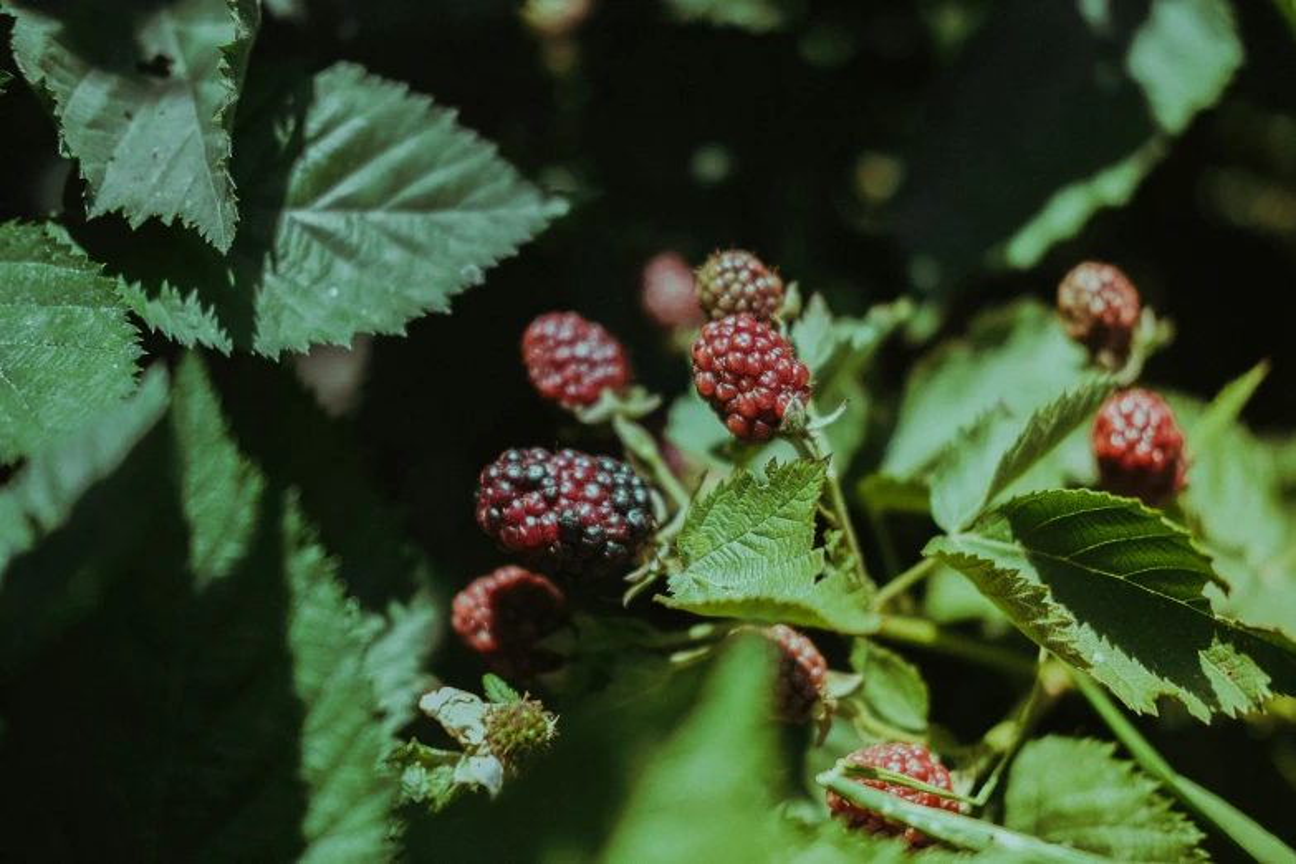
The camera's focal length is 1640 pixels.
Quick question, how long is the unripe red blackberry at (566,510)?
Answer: 22 mm
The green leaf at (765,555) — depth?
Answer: 199 mm
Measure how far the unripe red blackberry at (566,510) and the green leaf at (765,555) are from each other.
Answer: 25 mm
